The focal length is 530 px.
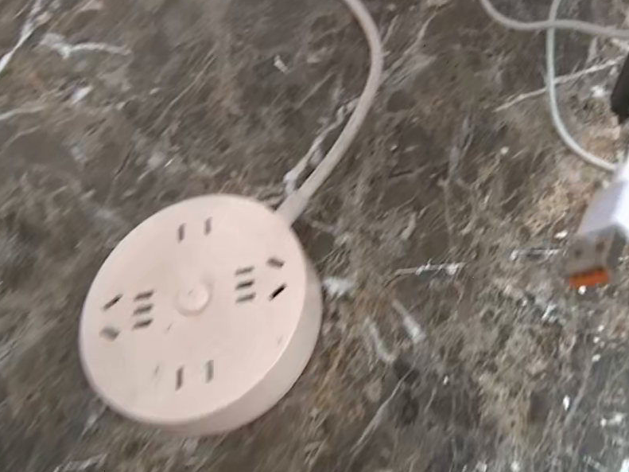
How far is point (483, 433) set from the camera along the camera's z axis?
0.733 feet

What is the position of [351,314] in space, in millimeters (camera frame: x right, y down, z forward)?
(20, 36, 265)

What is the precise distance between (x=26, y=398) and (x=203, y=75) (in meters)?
0.19

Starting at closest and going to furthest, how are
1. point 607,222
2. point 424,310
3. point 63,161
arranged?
point 607,222 → point 424,310 → point 63,161

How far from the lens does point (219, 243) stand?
0.876ft

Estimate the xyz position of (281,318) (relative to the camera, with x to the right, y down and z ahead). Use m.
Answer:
(-0.011, 0.033, 0.241)

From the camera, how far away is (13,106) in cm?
39.0

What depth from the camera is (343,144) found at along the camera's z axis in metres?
0.29

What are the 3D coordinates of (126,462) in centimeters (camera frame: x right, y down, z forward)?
(-7.8, 9.3, 26.3)

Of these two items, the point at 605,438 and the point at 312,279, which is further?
the point at 312,279

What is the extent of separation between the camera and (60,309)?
310 mm

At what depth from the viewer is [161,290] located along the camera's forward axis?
264mm

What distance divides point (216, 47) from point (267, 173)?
4.21 inches

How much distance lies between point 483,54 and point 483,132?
2.25 inches

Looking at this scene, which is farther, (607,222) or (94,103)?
(94,103)

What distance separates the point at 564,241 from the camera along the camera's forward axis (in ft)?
0.82

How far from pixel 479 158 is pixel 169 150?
181mm

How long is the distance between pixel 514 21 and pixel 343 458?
26.1 cm

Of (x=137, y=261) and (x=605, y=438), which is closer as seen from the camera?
(x=605, y=438)

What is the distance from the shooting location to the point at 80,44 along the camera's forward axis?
0.41 m

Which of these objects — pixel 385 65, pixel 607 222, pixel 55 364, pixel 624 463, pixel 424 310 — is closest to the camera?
pixel 607 222

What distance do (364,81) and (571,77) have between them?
0.13 meters

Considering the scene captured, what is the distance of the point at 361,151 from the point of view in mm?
307
